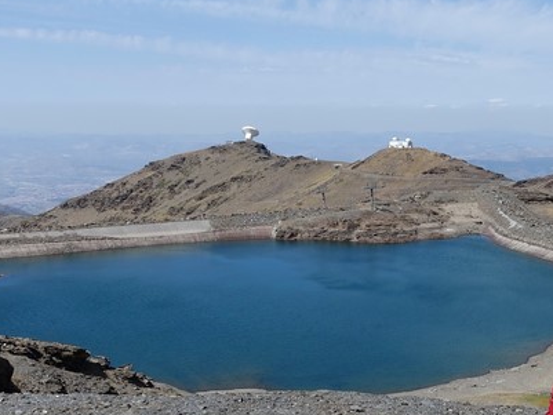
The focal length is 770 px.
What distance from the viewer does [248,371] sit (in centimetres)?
4473

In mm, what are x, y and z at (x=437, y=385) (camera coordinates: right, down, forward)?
(8614, 9543, 40153)

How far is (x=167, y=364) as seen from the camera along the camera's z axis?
47571 mm

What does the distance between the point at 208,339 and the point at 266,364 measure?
8576 millimetres

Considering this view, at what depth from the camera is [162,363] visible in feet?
158

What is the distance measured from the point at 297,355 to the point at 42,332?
21.6m

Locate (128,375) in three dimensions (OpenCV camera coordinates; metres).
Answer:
(-6.38, 7.40, 34.49)

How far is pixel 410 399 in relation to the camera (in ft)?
80.7

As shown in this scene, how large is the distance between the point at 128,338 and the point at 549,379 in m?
30.4

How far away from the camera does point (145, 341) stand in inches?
2145

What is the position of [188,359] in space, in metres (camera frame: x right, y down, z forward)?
(-5.42, 9.47, 48.60)

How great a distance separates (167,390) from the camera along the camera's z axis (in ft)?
114

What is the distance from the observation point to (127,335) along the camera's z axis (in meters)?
56.5

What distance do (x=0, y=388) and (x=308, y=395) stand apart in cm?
1020

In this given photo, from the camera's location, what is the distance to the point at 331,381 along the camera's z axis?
1666 inches

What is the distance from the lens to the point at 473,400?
3294 cm

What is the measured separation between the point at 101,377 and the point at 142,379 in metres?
3.14
